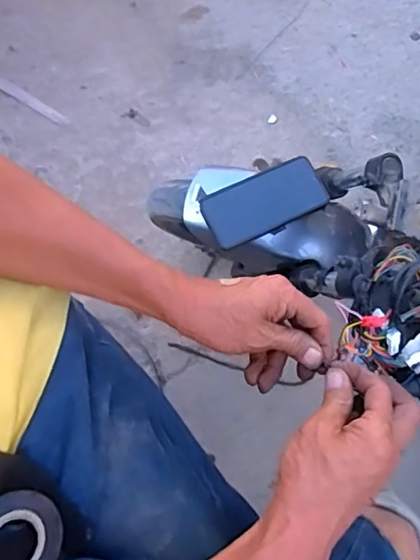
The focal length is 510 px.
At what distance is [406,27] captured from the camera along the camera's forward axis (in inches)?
45.07

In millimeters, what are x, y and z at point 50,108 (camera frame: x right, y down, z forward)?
(-359, -392, 1151)

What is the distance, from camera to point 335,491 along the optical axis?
36.8 cm

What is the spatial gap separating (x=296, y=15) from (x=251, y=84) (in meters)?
0.23

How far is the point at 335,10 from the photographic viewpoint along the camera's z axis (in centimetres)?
117.2

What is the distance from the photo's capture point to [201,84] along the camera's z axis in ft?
3.82

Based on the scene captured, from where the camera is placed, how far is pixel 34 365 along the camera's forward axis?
0.41 meters

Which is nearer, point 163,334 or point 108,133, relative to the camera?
point 163,334

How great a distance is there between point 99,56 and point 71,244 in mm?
939

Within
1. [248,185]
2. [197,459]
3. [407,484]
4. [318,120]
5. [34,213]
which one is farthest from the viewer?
[318,120]

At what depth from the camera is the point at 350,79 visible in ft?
3.69

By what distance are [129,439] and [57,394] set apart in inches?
2.93

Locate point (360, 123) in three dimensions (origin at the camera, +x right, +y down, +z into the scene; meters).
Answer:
(0.344, -0.358, 1.104)

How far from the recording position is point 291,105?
3.688 ft

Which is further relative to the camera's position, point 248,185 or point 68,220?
point 248,185

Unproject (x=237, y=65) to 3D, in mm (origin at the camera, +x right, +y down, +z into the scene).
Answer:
(64, -513, 1160)

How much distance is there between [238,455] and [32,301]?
611 millimetres

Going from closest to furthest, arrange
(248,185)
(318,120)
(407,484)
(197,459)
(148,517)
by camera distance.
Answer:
1. (148,517)
2. (197,459)
3. (248,185)
4. (407,484)
5. (318,120)

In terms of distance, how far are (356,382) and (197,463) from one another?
0.734 ft

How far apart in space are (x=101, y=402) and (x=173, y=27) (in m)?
1.02

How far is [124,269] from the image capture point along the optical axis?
1.391 feet

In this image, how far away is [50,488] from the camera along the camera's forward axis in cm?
41.9

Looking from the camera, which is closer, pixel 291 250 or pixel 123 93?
pixel 291 250
